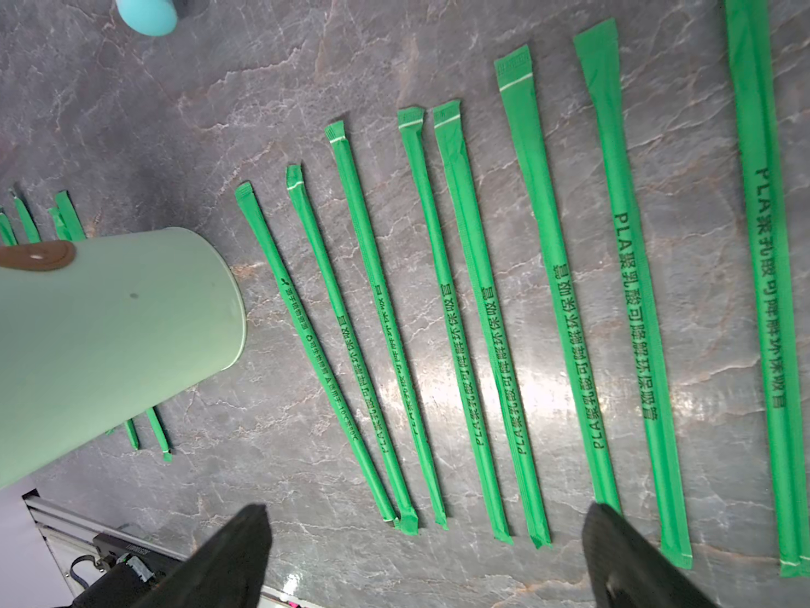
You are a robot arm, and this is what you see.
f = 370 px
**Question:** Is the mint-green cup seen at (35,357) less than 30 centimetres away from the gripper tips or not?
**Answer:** Yes.

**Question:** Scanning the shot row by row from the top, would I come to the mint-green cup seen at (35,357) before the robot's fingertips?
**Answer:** Yes.

